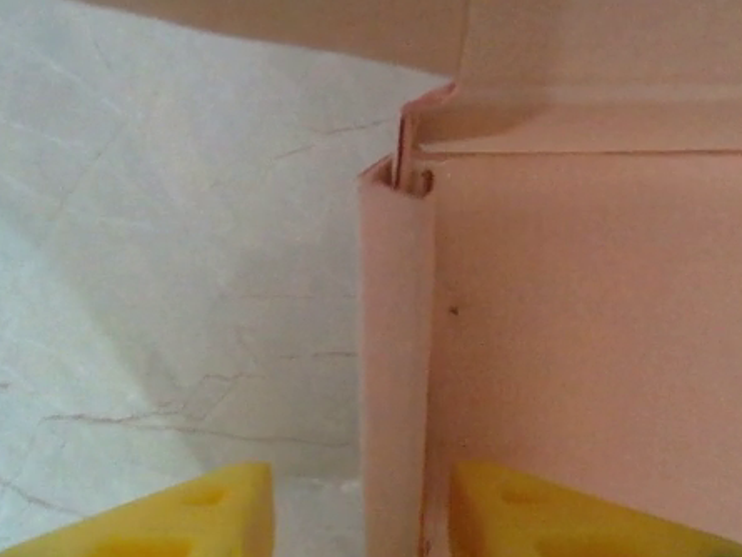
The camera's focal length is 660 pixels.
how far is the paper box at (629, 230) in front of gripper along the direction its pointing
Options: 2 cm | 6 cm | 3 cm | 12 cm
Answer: 2 cm
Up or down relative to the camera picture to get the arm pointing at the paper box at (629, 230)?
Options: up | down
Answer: up
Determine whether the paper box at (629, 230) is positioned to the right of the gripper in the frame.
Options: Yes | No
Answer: Yes
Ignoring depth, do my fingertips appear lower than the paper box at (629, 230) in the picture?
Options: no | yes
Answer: yes
